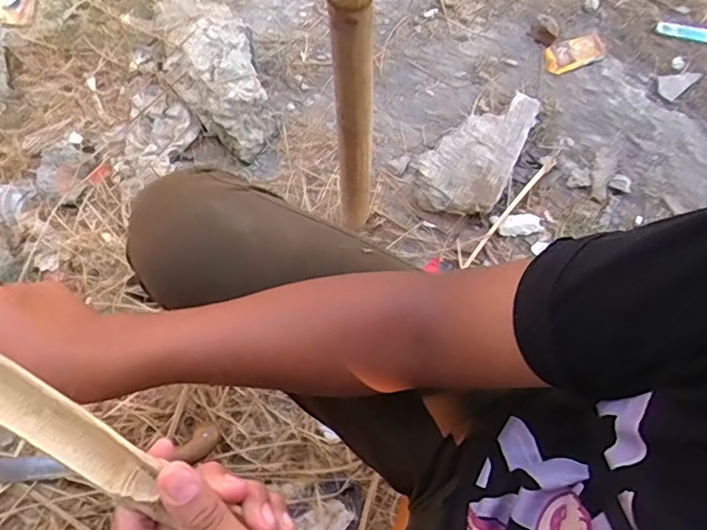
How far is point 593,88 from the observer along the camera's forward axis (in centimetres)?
98.9

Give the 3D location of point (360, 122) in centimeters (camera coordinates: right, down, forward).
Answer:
(0.8, -16.7, 66.3)

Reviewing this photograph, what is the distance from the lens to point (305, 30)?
1.108 meters

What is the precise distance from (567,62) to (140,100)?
0.770m

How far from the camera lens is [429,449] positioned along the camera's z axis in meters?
0.443

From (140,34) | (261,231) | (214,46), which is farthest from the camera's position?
(140,34)

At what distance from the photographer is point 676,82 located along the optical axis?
98.5cm

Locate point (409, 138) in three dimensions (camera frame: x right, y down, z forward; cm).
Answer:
(9.9, -22.5, 100.0)

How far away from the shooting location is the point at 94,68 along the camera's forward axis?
1057mm

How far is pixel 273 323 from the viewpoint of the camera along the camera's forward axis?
0.368 m

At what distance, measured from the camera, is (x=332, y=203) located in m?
0.952

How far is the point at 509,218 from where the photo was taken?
910 mm

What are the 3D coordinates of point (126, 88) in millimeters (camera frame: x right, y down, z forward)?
(-419, -326, 1044)

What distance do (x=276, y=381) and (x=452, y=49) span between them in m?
0.875

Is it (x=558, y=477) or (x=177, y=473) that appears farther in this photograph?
(x=558, y=477)

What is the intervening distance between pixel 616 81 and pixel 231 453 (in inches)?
34.66

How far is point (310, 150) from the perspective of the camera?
0.993 metres

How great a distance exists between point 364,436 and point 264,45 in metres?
0.855

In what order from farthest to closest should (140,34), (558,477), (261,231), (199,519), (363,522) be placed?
(140,34) > (363,522) > (261,231) > (558,477) > (199,519)

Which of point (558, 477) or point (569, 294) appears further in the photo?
point (558, 477)

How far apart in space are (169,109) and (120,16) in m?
0.249

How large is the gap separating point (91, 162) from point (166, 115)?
154 millimetres

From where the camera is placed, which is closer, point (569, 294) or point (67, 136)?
point (569, 294)
